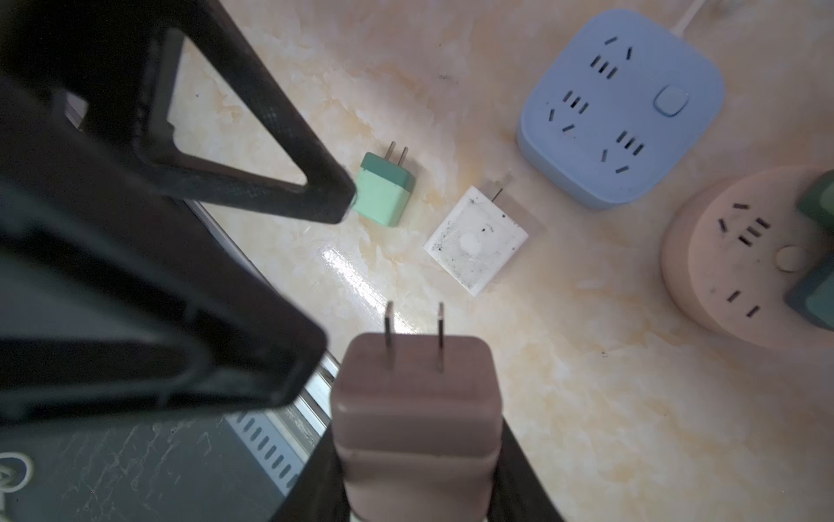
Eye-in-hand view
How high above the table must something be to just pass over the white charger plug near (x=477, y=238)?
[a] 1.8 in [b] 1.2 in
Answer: [b] 1.2 in
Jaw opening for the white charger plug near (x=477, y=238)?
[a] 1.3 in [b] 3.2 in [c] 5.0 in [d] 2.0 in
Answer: [d] 2.0 in
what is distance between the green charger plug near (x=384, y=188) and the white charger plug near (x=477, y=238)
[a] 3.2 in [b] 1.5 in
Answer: [a] 3.2 in
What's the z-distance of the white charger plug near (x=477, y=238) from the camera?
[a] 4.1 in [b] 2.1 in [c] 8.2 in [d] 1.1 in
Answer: [c] 8.2 in
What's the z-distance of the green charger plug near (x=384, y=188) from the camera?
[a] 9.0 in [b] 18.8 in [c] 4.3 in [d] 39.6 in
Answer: [a] 9.0 in
